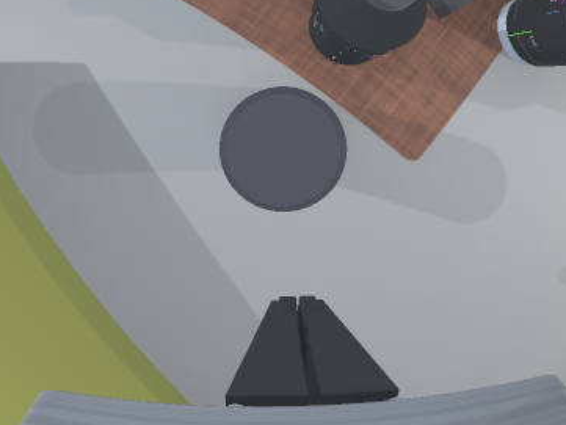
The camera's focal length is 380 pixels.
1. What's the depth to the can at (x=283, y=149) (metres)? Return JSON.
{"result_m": 0.187}
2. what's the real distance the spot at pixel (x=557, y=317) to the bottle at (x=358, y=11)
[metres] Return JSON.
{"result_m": 0.413}
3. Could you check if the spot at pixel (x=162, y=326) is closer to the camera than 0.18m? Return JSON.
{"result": false}
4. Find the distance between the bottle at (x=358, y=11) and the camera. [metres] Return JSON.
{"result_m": 0.170}
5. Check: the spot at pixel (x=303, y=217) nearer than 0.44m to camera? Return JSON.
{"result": true}
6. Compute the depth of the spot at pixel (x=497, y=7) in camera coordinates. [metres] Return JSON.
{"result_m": 0.263}
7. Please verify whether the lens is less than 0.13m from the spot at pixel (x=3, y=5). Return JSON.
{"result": false}
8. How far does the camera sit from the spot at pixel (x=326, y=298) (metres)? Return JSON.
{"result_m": 0.349}
